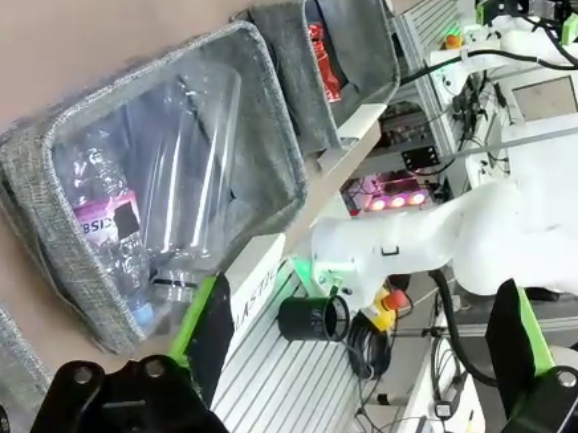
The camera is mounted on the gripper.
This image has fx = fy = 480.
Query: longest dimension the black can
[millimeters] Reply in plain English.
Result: It comes to about 126 millimetres.
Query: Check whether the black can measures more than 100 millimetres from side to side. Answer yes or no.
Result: No
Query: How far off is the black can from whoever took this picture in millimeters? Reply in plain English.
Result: Maybe 820 millimetres.
